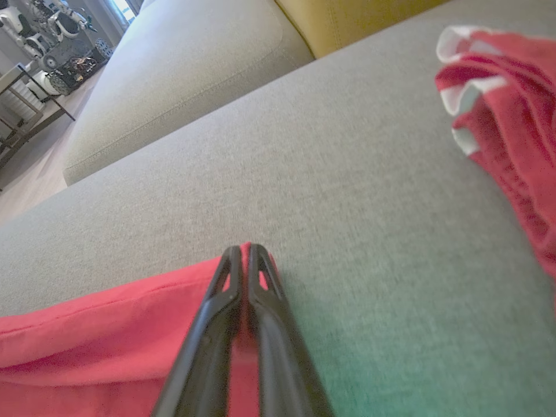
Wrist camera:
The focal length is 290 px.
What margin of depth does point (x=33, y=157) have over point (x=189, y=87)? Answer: 137.8 centimeters
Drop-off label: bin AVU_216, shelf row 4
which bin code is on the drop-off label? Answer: AVU_216
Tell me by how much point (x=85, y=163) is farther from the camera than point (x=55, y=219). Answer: 22.3 centimeters
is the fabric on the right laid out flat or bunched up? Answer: It's gathered up in layers rather than laid out flat.
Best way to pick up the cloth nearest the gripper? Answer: Pinch the corner and lift slowly.
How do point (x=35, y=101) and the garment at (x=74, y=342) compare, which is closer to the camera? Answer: the garment at (x=74, y=342)
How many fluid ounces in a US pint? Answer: There are 16 US fluid ounces in a US pint.
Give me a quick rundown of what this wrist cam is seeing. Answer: The gripper is over a grey upholstered surface, with its tips at the corner of a piece of red-pink fabric. Another bundle of red fabric with white edging sits on the right. Behind are a pale cushion, something yellow, and some machinery on the floor in the far top-left.
